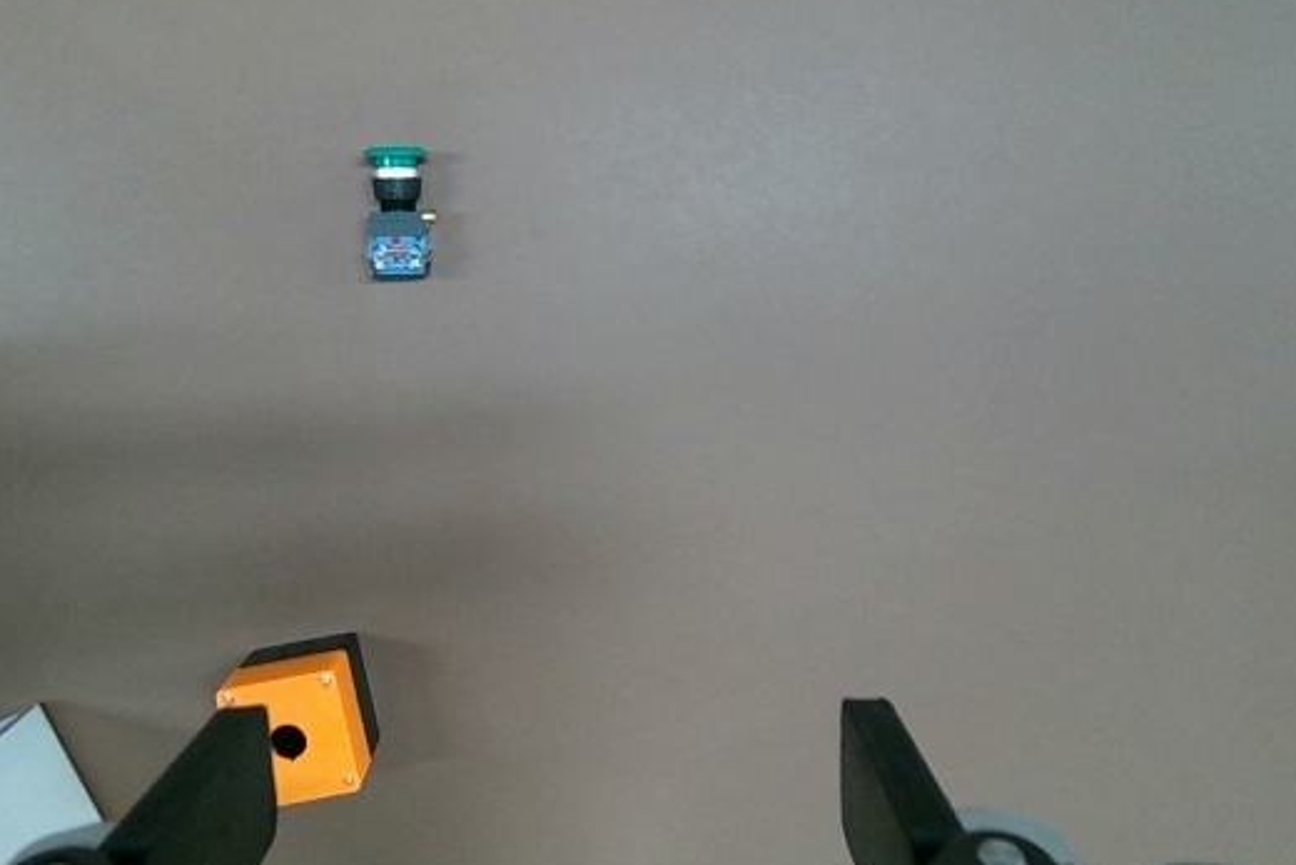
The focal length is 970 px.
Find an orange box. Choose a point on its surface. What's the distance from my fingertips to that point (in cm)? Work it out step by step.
Where the fingertips would meet: pixel (558, 719), depth ≈ 16.4 cm
Orange box: pixel (312, 694), depth ≈ 57.5 cm
Forward = object depth − fingertip depth = 57.5 − 16.4 = 41.1 cm
Right of the fingertips ≈ -17.4 cm
Down from the fingertips ≈ 13.5 cm
Straight-line distance = √(forward² + right² + down²) = √(41.1² + (-17.4)² + 13.5²) = 46.6 cm
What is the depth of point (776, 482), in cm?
63.9
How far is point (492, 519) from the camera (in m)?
0.633
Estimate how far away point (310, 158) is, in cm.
60.2
